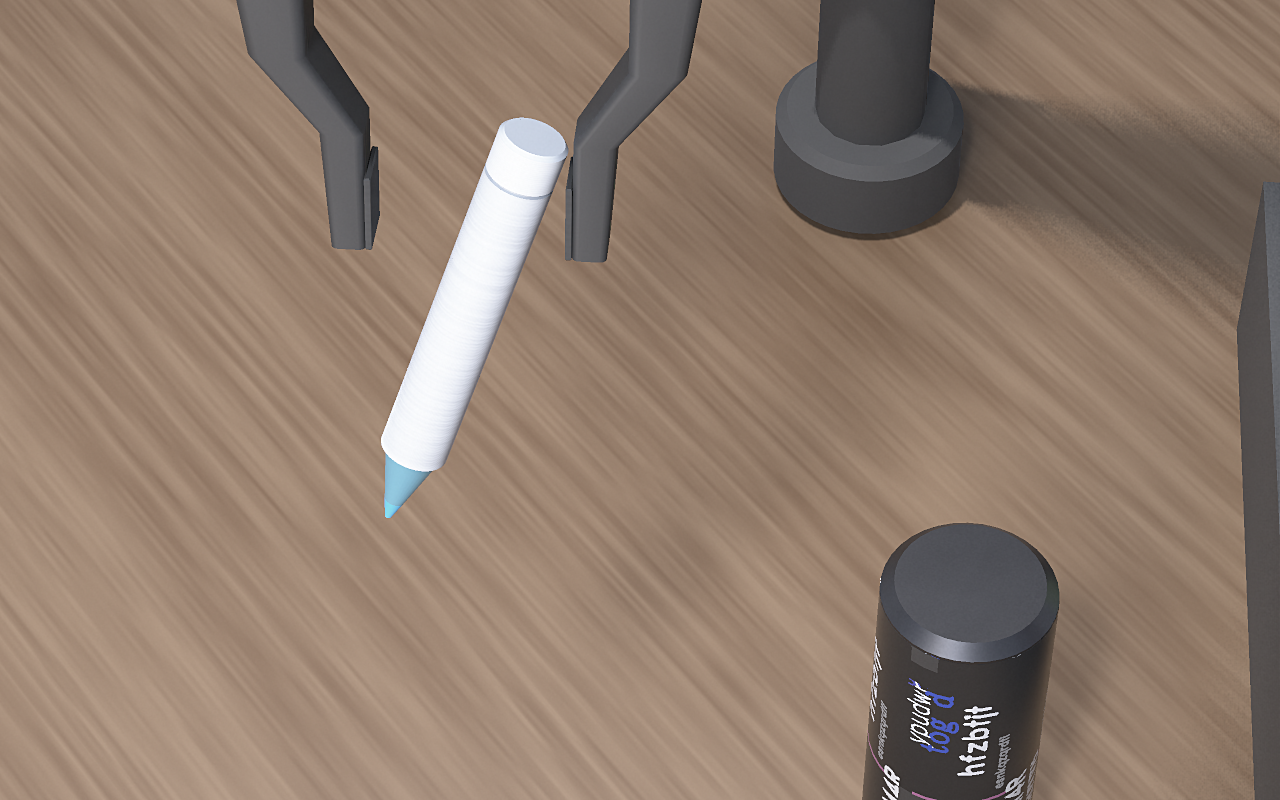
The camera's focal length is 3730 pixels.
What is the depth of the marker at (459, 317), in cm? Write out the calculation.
Physical span ≈ 1.6 cm
Edges: (431, 306), (496, 332)
Span in the image = √((496 − 431)² + (332 − 306)²) = 70 px
Distance = focal length × physical span / span in the image = 3730 × 1.6 / 70 = 85.3 cm
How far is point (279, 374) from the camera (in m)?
1.33
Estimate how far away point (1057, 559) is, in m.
1.28
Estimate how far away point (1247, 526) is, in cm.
127.6
